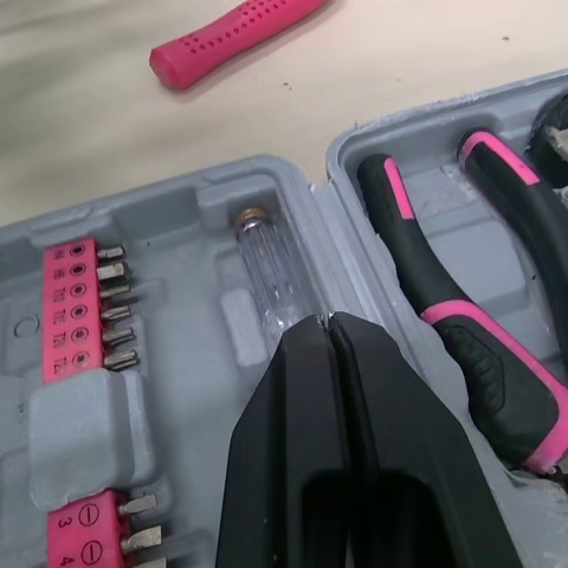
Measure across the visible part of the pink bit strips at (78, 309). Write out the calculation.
Physical size ~ 1.7 cm
Edges: (41, 311), (98, 309)
Apparent size = sqrt((98 - 41)**2 + (311 - 309)**2) = 57 px
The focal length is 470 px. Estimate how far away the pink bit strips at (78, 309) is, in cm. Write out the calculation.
Depth = focal length * physical size / apparent size = 470 * 1.7 / 57 = 14.0 cm
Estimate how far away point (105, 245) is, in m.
0.151
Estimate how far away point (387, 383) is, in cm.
7.1
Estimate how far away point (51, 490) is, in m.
0.106
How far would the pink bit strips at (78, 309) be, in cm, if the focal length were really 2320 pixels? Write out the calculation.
Depth = focal length * physical size / apparent size = 2320 * 1.7 / 57 = 69.2 cm
